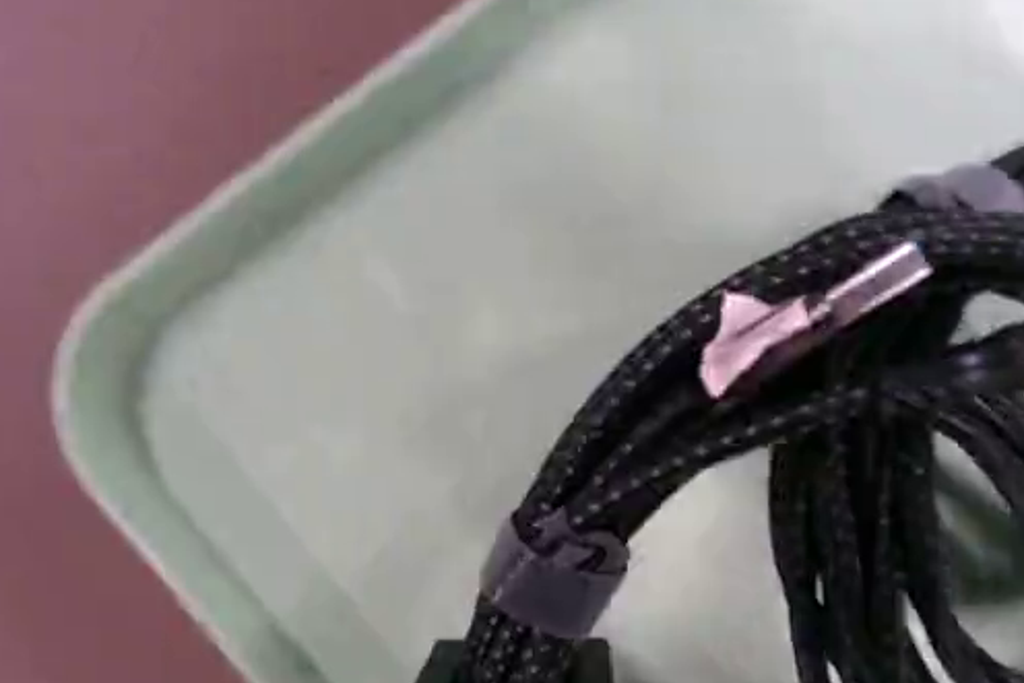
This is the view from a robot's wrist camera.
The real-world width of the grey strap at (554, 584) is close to 2.0 cm.
